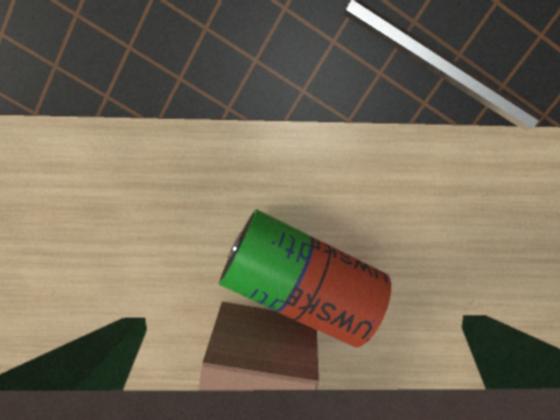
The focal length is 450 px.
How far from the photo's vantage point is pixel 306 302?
0.549ft

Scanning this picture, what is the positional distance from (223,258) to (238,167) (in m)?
0.042

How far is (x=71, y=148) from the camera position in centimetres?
18.6

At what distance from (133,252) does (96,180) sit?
0.035 meters

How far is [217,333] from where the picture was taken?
0.605 feet

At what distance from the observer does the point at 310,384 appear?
0.548ft

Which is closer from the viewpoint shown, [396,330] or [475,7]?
[475,7]

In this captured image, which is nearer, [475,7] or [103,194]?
[475,7]

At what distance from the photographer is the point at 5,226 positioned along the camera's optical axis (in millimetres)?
200

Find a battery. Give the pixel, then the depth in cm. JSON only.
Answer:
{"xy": [307, 280], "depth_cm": 16.6}

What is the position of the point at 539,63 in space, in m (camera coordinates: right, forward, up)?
(0.098, 0.167, 0.055)

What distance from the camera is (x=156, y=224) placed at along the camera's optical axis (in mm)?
196

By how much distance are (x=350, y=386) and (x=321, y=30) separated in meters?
0.164

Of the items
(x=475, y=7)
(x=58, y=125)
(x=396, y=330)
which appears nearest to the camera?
(x=475, y=7)

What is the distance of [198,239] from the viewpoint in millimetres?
197

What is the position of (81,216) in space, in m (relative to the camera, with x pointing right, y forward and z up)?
(-0.084, 0.196, -0.003)

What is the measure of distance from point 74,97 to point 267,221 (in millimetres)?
90

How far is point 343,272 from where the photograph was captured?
170 mm

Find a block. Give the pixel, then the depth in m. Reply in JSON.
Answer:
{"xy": [259, 351], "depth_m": 0.178}
